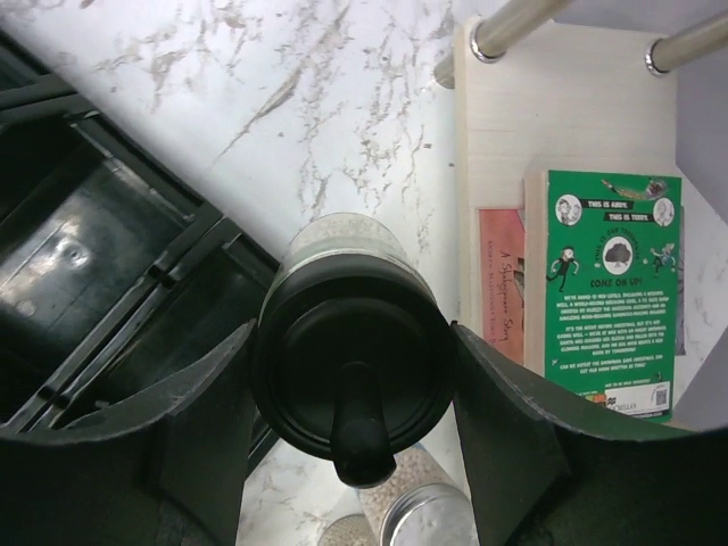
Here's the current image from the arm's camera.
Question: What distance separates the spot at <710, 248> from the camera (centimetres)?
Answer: About 47.6 cm from the camera.

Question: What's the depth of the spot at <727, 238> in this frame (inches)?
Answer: Around 19.0 in.

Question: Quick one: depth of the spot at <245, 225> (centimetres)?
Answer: I'd estimate 35.1 cm.

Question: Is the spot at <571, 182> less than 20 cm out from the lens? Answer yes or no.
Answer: No.

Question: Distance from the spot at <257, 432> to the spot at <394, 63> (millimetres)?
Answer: My estimate is 309 mm.

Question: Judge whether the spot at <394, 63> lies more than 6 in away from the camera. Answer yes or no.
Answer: Yes.

